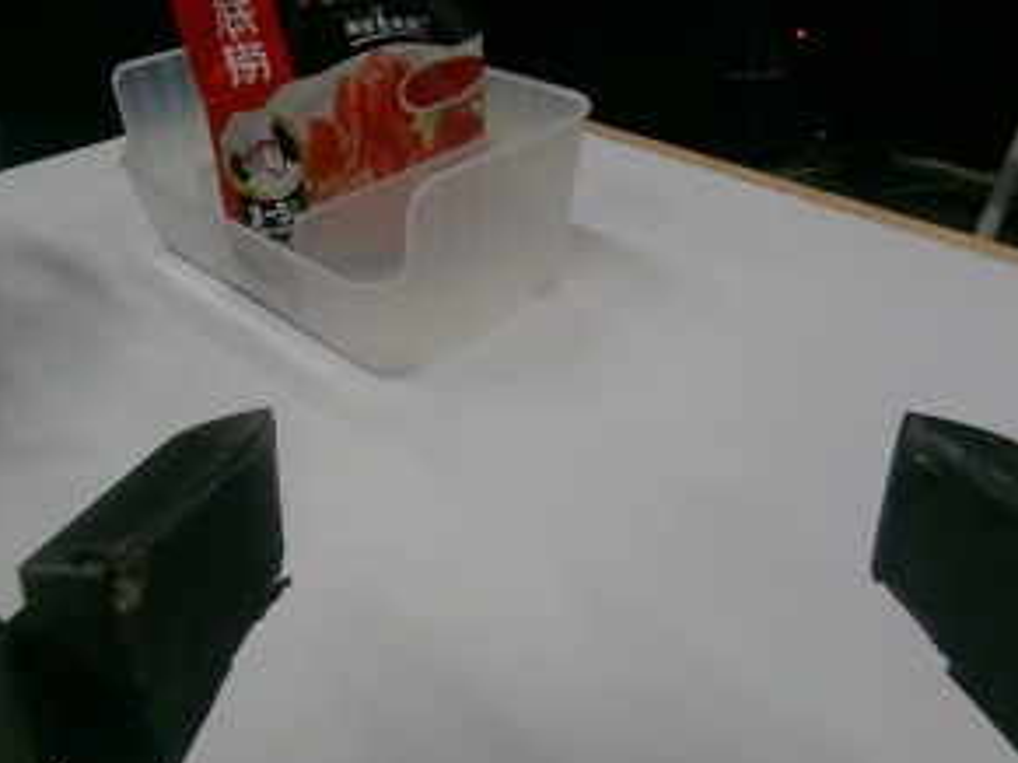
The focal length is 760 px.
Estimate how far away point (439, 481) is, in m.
0.29
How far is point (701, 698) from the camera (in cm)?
22.5
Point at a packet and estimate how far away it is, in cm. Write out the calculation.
Position in the image: (337, 78)
Edge pixels: (208, 124), (481, 124)
Span in the image = 481 - 208 = 273 px
Physical span ≈ 13.4 cm
Depth = focal length * physical span / span in the image = 760 * 13.4 / 273 = 37.3 cm
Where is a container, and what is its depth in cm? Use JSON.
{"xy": [435, 250], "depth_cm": 30.6}
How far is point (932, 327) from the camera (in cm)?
36.9
